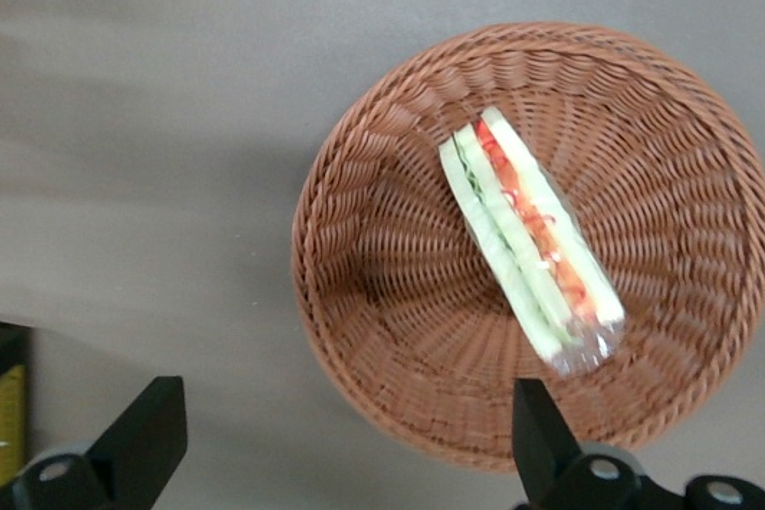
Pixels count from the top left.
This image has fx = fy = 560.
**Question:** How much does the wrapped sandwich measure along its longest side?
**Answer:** Around 15.9 cm long.

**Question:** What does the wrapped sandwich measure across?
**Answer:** About 5.1 cm, judging by the image.

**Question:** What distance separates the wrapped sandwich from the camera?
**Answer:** 27.6 cm or so.

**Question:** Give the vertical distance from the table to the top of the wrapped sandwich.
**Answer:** It reaches 13.6 cm.

